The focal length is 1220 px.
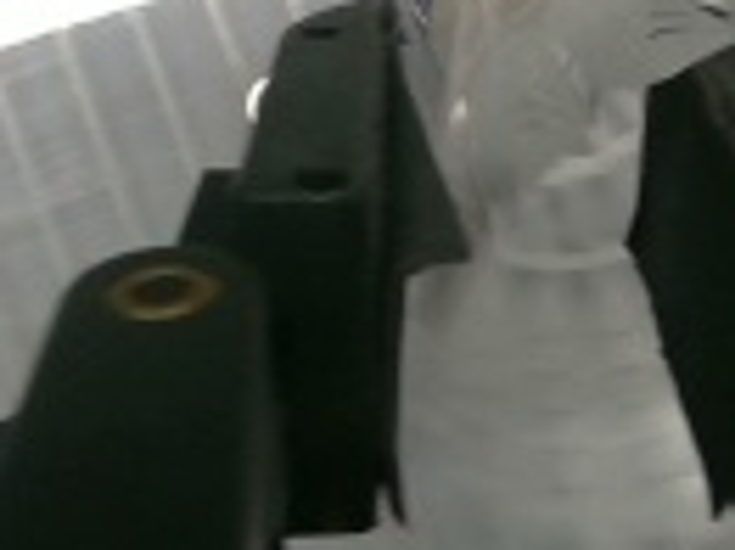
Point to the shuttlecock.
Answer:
(591, 42)

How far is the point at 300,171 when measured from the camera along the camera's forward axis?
8.9cm

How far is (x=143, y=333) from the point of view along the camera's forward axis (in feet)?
0.249

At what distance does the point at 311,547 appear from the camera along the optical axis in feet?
0.529

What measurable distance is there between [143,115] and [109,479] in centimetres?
11.0

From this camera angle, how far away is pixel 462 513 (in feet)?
0.530

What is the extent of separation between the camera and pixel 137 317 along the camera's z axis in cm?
7.7

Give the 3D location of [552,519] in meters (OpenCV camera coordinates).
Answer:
(0.025, 0.032, 0.161)

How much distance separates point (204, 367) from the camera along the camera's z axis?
7.3 cm

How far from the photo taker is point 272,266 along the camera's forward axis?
3.34 inches

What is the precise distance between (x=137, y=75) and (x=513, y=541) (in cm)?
8.1

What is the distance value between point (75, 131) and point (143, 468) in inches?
4.38

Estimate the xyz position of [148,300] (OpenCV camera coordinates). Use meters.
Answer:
(-0.014, 0.001, 0.079)

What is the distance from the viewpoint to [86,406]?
0.229ft
